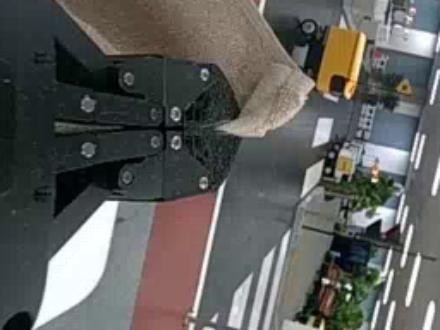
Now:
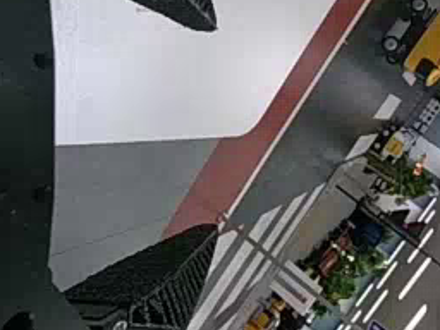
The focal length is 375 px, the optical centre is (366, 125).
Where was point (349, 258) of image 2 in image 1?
[346, 287]
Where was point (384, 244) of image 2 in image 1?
[374, 259]
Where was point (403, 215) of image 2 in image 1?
[377, 227]
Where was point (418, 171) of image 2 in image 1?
[376, 177]
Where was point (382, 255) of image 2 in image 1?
[376, 269]
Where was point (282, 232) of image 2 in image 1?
[266, 299]
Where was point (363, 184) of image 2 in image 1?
[329, 213]
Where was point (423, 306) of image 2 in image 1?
[430, 304]
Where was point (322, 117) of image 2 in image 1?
[257, 170]
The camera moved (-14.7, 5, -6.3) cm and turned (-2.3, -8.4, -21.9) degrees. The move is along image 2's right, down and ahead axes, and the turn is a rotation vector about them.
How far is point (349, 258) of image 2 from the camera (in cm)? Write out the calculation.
Match in image 1: (346, 287)
Lens distortion: small
With the camera's turn undone = (346, 287) rotated by (2.3, 8.4, 21.9) degrees = (345, 260)
Shift in x = 345 - 349 = -4 px, too small to triangulate
Depth by eye: about 1239.4 cm
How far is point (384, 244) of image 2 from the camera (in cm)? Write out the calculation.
Match in image 1: (374, 259)
Lens distortion: small
With the camera's turn undone = (374, 259) rotated by (2.3, 8.4, 21.9) degrees = (380, 247)
Shift in x = 380 - 384 = -4 px, too small to triangulate
Depth by eye: about 1336.3 cm
